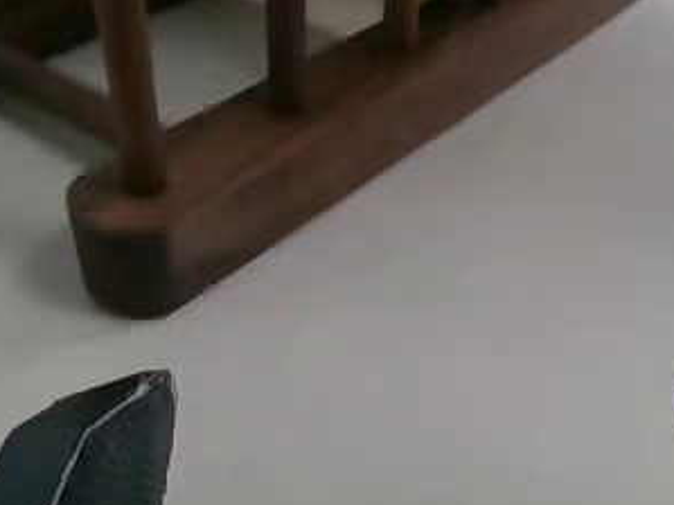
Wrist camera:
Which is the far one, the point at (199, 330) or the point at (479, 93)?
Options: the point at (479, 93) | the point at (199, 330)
the point at (479, 93)
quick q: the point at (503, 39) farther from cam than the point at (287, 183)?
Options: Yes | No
Yes
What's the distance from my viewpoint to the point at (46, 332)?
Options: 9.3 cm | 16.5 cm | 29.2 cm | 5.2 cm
16.5 cm
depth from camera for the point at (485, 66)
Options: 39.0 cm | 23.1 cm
23.1 cm
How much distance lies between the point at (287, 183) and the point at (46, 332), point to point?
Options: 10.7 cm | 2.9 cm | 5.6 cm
5.6 cm
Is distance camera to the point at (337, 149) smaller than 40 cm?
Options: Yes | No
Yes
